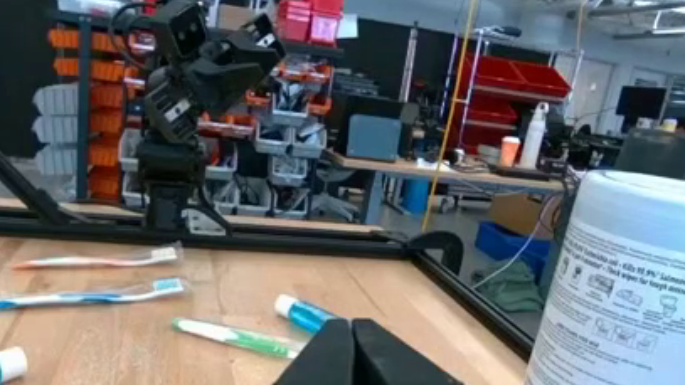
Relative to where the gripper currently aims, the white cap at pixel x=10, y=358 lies 22.1 cm left and 16.2 cm down.
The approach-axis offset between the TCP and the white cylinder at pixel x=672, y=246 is 17.4 cm.
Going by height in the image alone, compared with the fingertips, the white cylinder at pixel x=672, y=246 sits higher.
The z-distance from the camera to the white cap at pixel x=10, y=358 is 40.1 cm.
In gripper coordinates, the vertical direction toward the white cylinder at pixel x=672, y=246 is down.
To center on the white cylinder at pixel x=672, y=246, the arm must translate right.
